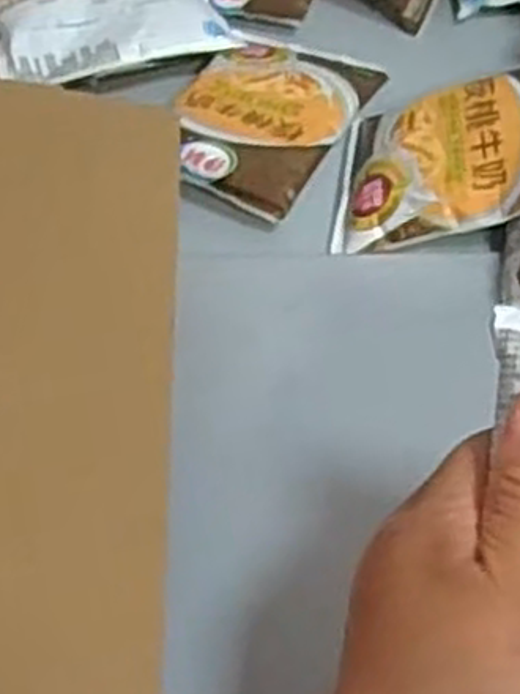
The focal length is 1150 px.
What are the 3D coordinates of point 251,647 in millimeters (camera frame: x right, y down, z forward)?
(-3, 103, 403)

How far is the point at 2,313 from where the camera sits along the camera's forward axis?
40.5 centimetres

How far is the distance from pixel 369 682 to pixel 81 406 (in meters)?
0.145

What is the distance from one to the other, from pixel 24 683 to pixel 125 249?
0.170 meters

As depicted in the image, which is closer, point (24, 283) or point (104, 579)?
point (104, 579)

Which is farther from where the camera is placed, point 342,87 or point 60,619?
point 342,87

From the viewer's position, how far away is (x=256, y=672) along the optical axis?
39.9cm

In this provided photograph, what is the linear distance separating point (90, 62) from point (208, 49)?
63 millimetres

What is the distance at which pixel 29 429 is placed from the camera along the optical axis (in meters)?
0.379

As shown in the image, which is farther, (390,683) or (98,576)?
(98,576)

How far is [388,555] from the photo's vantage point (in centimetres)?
30.3

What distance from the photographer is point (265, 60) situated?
2.001 feet

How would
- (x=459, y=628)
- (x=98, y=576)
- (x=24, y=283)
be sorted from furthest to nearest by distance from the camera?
(x=24, y=283) > (x=98, y=576) > (x=459, y=628)

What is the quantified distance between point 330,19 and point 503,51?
0.338 ft

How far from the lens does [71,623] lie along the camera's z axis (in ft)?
1.104

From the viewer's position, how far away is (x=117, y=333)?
411 millimetres

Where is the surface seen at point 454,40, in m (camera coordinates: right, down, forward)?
(0.110, -0.173, 0.634)

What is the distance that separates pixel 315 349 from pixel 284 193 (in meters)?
0.090

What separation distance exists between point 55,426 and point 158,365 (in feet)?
0.143

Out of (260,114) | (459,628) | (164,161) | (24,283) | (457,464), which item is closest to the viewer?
(459,628)

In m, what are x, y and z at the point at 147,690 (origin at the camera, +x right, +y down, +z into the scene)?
(-0.031, 0.094, 0.325)

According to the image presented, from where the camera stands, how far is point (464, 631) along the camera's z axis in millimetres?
282

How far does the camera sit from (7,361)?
393 mm
